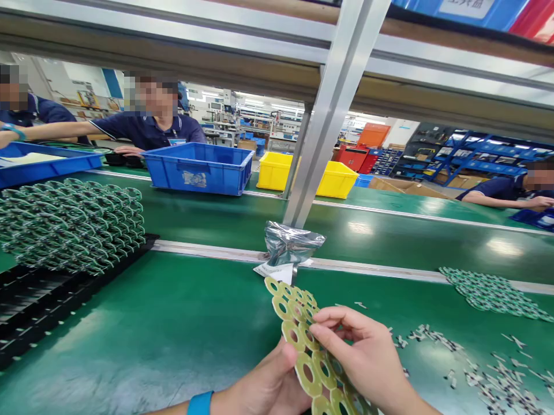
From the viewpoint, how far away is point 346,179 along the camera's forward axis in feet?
2.80

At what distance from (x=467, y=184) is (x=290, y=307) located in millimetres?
7803

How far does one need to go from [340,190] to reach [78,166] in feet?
3.70

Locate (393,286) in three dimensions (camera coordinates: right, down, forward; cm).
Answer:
(27.3, 24.5, 40.2)

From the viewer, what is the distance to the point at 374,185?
1628 millimetres

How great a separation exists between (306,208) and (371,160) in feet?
19.03

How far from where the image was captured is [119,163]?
942 mm

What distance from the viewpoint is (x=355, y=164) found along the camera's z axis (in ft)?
16.91

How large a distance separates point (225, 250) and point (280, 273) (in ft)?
0.54

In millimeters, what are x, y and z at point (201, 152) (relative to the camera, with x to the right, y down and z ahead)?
(-425, -414, 1066)

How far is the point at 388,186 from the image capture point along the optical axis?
1499mm

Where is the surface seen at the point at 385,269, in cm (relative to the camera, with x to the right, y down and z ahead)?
(28.6, 21.7, 45.4)

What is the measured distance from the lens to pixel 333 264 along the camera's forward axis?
1.476ft

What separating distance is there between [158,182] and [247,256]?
0.55 m

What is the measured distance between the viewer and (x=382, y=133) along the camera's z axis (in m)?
4.60

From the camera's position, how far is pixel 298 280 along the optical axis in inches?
15.08

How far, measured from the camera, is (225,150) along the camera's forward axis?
1.05 metres

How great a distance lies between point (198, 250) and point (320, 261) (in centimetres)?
30.1
